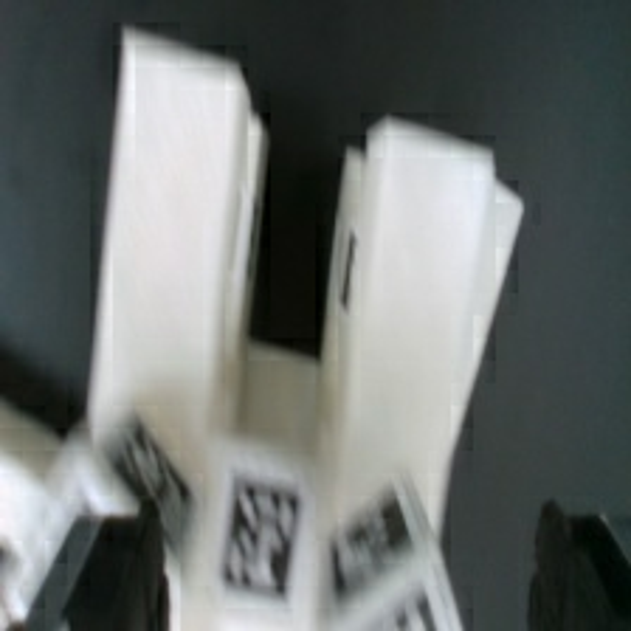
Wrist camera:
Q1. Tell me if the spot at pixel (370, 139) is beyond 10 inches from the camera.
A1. no

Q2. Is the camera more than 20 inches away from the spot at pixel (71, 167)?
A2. no

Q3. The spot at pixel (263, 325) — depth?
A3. 8.8 inches

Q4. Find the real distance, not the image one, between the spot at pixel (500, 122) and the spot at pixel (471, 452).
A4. 3.8 inches

